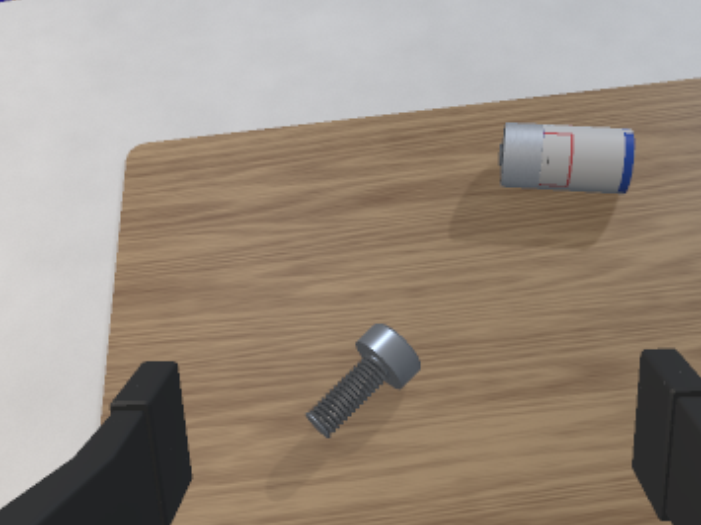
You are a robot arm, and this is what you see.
Give an estimate of the distance between the bolt seen at (376, 368) and the point at (232, 133).
=> 139mm
am i right that the point at (208, 502) is further from camera than the point at (672, 210)
=> no
the depth at the battery seen at (565, 158)?
=> 282mm
Of the point at (492, 332) and the point at (678, 113), which one is farther from the camera?
=> the point at (678, 113)
